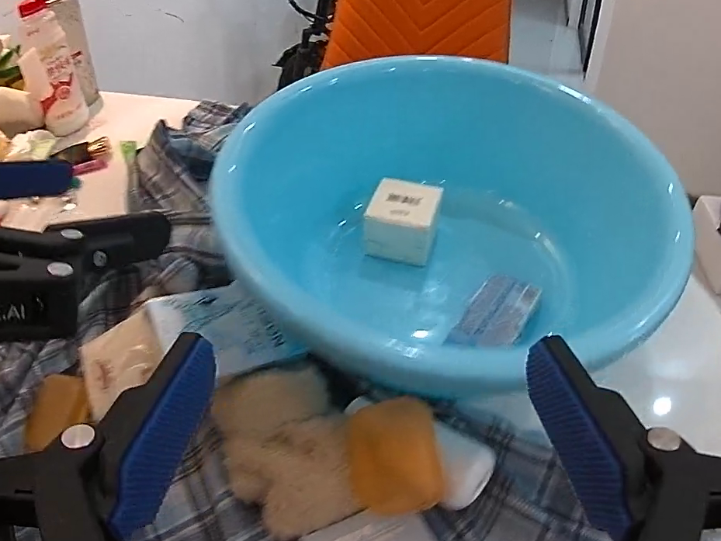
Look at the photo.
Question: Would the blue foil packet seen at <494, 309> take up less of the picture if it were relocated to the orange sponge-like block seen at <393, 459>'s position? Format: JSON
Answer: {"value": "no"}

Question: With two side-by-side cameras at this spot, which would have the smaller pixel offset between views: the blue foil packet seen at <494, 309> or the orange sponge-like block seen at <393, 459>? Format: JSON
Answer: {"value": "the blue foil packet"}

